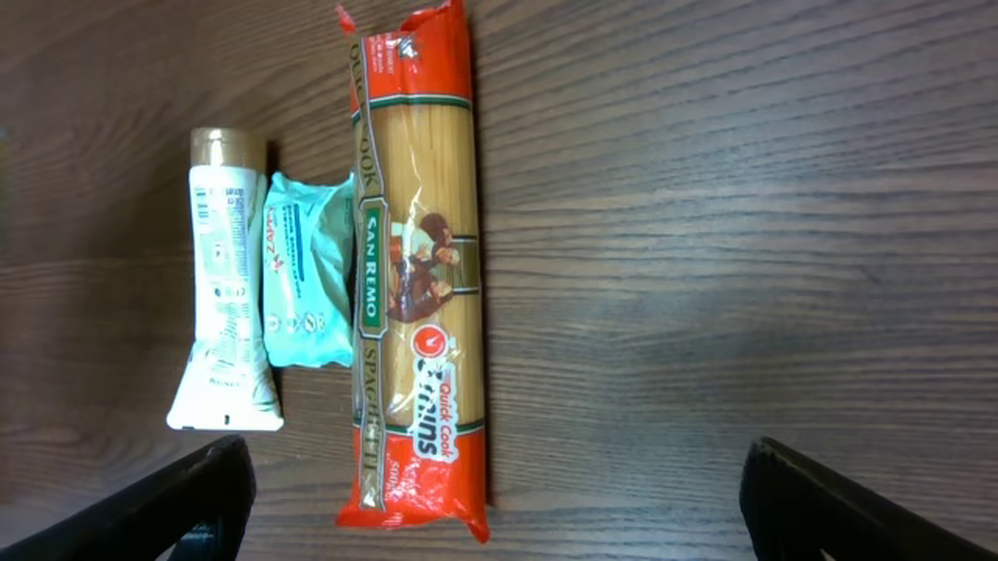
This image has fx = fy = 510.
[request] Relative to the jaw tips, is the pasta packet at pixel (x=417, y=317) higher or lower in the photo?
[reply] Higher
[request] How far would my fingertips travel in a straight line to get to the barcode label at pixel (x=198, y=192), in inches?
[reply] 12.8 in
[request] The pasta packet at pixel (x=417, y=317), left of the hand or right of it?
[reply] Left
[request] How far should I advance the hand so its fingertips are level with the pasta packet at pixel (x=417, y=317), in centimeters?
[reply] 17.1 cm
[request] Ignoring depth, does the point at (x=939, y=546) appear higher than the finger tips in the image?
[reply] No
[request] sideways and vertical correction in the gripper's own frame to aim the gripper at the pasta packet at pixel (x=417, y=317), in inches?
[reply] 1.7 in left / 2.5 in down
